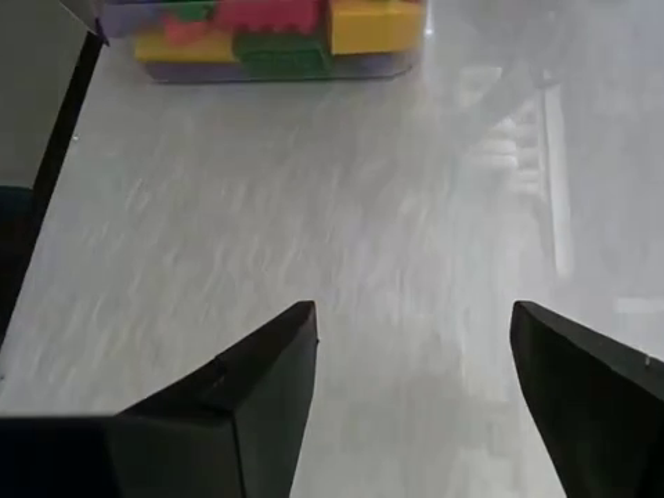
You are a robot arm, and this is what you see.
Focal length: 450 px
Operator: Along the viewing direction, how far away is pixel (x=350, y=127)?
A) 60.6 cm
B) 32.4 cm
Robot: B
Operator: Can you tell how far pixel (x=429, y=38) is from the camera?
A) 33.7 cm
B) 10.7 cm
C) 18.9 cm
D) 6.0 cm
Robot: A
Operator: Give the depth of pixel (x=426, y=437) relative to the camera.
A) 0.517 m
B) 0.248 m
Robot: B
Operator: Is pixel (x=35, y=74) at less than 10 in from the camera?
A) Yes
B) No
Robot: B
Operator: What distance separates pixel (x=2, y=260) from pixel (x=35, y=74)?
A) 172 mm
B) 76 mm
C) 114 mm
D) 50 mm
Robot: A
